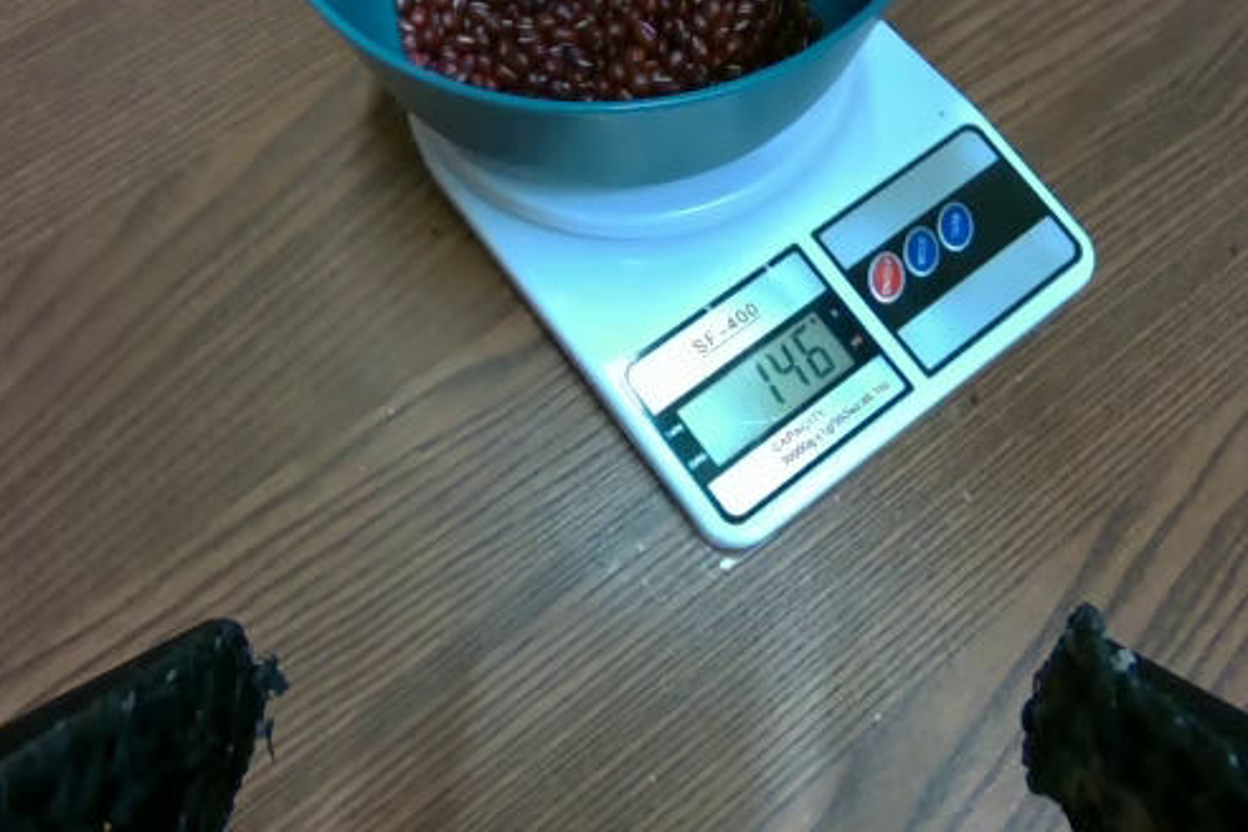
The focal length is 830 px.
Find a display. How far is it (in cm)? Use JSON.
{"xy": [797, 364], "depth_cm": 24.0}
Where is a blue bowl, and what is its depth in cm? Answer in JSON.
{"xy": [645, 143], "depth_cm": 18.8}
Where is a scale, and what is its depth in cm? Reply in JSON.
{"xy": [838, 270], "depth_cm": 24.7}
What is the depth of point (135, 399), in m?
0.256
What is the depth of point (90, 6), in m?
0.307
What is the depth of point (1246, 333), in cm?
26.2
